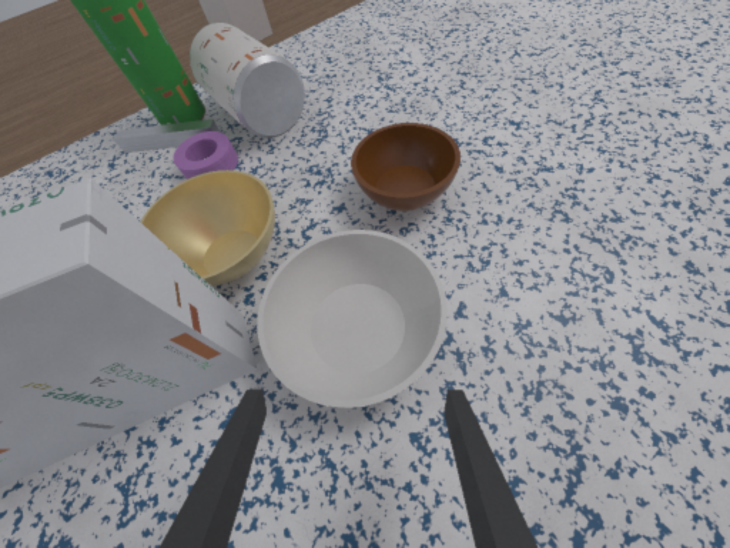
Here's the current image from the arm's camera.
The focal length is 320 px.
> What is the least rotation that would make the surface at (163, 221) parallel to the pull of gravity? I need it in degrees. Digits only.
22
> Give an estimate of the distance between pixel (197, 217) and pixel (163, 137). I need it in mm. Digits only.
144
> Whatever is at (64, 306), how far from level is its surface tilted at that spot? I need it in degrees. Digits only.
90
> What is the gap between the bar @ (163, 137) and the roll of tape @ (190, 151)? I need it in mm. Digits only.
8
